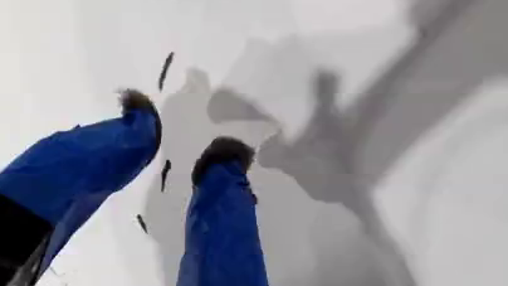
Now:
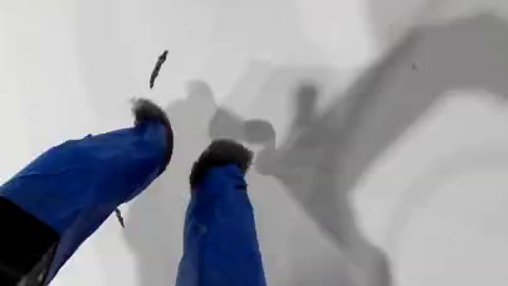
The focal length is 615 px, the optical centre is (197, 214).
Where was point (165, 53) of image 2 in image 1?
[171, 55]
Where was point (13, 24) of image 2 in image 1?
[27, 47]
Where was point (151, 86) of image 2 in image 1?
[160, 89]
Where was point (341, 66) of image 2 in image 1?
[344, 42]
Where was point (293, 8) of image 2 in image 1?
out of view
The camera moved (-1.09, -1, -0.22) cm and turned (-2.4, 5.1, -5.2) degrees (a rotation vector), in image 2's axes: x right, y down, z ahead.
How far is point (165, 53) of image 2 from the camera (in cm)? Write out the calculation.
Match in image 1: (171, 55)
Lens distortion: small
Corrected for the turn = (171, 55) rotated by (2.4, -5.1, 5.2) degrees = (131, 22)
Parallax in x = 131 - 165 = -34 px
Pixels from centre = 131 - 197 = -66 px
Depth = (focal length * move right - pixels from centre * move ahead) / parallax = (615 * (-1.09) - (-66) * (-0.22)) / (-34) = (-670.35 - 14.52) / (-34) = -684.87 / (-34) = 20.1 cm
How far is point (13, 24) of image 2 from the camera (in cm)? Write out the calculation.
Match in image 1: (27, 47)
Lens distortion: small
Corrected for the turn = (27, 47) rotated by (2.4, -5.1, 5.2) degrees = (-18, -4)
Parallax in x = -18 - 13 = -31 px
Pixels from centre = -18 - 197 = -215 px
Depth = (focal length * move right - pixels from centre * move ahead) / parallax = (615 * (-1.09) - (-215) * (-0.22)) / (-31) = (-670.35 - 47.3) / (-31) = -717.65 / (-31) = 23.1 cm
